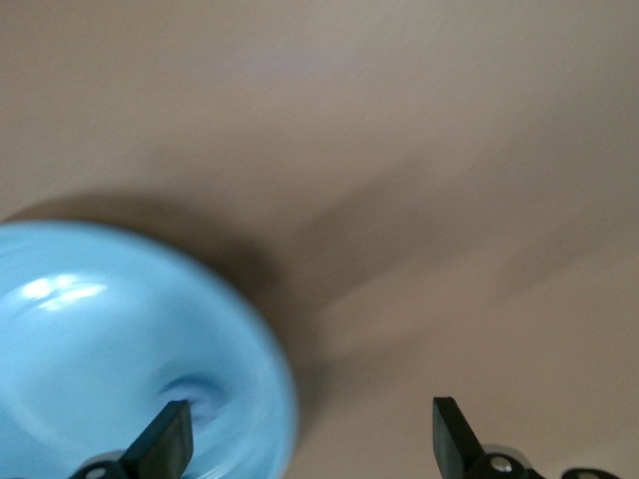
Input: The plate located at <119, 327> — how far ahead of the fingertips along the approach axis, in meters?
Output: 0.044 meters
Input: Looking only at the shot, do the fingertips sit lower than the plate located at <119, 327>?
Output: Yes
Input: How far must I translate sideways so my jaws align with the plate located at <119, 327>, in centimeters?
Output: Left: 10.0 centimeters
